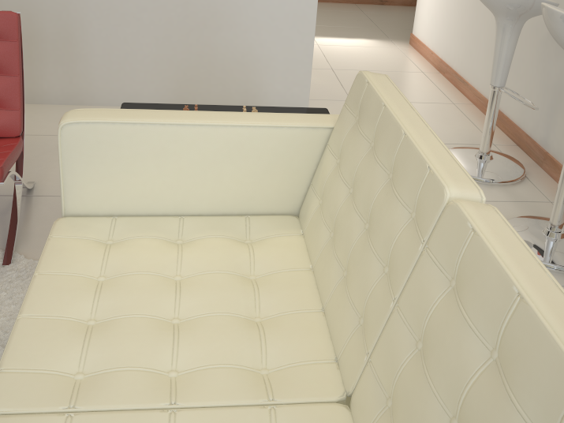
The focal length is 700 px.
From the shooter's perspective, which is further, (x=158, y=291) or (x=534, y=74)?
(x=534, y=74)

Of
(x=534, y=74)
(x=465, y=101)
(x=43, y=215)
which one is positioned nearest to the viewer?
(x=43, y=215)

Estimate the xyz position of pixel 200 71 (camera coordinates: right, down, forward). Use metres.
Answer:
(-0.48, -0.83, 4.09)

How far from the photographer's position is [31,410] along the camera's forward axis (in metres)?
1.40

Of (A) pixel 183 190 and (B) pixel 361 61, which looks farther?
(B) pixel 361 61

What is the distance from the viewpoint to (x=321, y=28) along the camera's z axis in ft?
20.7

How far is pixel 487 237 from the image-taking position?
1.14 m

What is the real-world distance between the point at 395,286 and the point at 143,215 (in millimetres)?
968

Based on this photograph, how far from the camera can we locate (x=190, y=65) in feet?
13.4

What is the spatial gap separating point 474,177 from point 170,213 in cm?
193

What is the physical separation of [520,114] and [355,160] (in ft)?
8.37

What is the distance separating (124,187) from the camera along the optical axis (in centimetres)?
206

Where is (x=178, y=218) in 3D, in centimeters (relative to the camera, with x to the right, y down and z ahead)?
(-31, 2, 210)

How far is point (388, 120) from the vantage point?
1642mm

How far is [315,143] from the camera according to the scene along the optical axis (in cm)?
206

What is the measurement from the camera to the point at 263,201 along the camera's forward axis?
6.98ft

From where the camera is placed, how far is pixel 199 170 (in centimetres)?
206

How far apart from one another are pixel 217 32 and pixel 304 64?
1.82 feet

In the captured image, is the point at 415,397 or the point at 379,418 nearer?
the point at 415,397

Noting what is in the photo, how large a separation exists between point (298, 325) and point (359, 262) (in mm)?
223

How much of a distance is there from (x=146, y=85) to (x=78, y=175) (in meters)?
2.18

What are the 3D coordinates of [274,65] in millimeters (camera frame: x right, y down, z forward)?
(-42, -876, 4123)

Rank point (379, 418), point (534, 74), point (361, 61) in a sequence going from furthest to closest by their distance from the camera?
point (361, 61) > point (534, 74) > point (379, 418)
